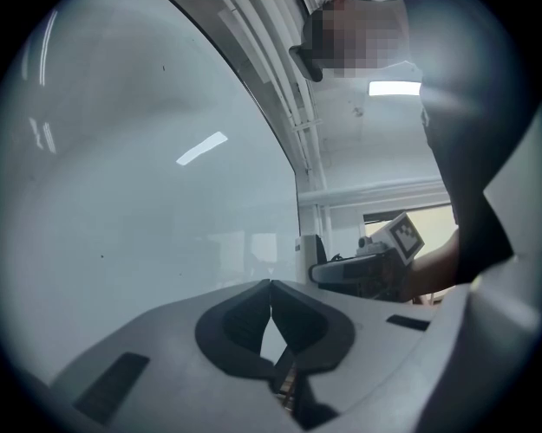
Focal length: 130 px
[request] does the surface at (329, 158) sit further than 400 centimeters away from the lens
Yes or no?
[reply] no
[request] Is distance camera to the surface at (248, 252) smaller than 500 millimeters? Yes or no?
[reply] yes
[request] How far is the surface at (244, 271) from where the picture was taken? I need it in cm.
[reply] 24.4 centimeters
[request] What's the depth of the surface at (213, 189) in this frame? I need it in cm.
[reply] 20.0 centimeters
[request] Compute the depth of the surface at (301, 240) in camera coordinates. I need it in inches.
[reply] 7.4 inches
